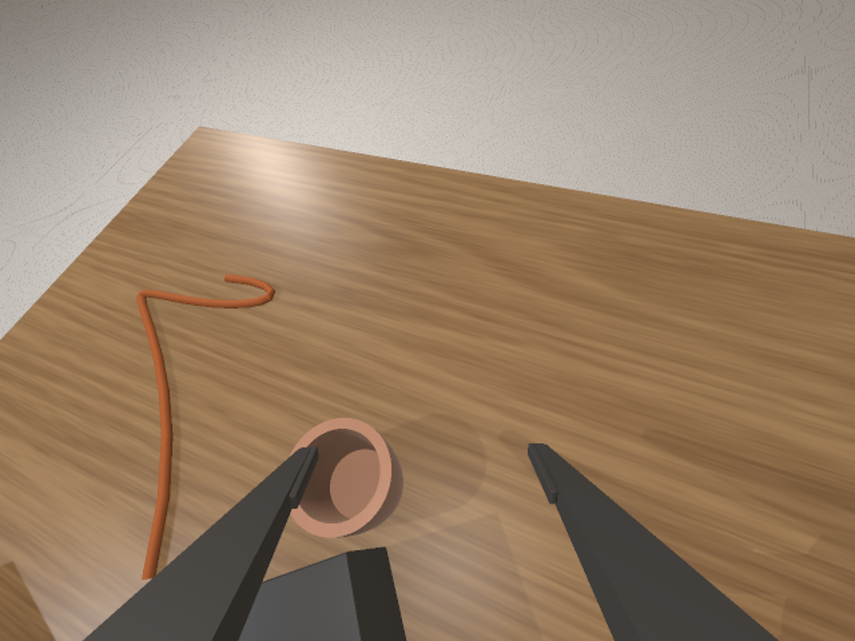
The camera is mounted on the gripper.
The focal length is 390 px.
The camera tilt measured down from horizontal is 61°.
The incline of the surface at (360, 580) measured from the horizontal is 90°.
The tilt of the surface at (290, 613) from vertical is 90°.
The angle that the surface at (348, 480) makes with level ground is 0°.
